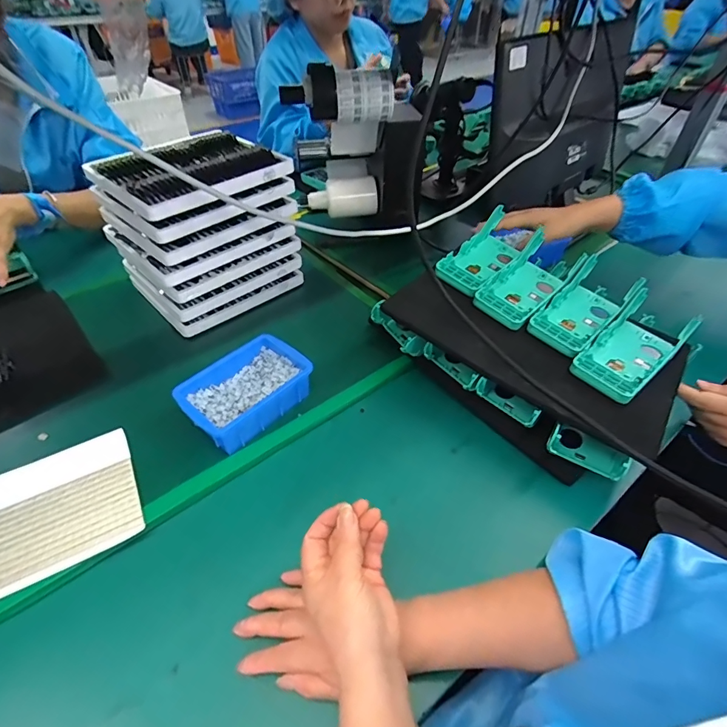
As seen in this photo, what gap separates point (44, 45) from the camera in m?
0.804

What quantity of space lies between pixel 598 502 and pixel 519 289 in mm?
294

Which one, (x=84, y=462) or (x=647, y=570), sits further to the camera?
(x=84, y=462)

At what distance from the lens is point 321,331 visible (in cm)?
69.2

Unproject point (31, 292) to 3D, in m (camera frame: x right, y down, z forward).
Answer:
(-0.565, -0.120, 0.722)

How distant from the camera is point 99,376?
23.06 inches

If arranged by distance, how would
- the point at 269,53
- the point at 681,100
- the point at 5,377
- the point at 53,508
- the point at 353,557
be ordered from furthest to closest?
the point at 681,100 > the point at 269,53 > the point at 5,377 > the point at 53,508 > the point at 353,557

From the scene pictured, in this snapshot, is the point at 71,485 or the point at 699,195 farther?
the point at 699,195

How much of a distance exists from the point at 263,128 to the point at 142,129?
71.2cm

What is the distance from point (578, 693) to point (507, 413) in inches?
11.48

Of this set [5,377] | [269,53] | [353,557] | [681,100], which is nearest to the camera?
[353,557]

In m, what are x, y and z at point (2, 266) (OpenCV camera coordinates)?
(-0.565, -0.152, 0.663)

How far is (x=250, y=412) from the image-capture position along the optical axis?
49.4 cm

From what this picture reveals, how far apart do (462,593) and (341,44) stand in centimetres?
129.0

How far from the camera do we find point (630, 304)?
1.848 feet

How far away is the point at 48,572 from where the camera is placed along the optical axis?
1.321 feet

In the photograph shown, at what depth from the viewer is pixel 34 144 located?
0.835 metres

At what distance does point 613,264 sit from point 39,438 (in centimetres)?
94.8

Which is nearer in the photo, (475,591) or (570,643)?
(570,643)

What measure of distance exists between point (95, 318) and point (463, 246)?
59.0cm

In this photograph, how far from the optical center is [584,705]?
0.914 feet

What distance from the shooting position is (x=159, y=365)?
615mm

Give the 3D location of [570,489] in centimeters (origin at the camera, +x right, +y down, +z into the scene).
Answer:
(24.2, 14.7, 49.4)
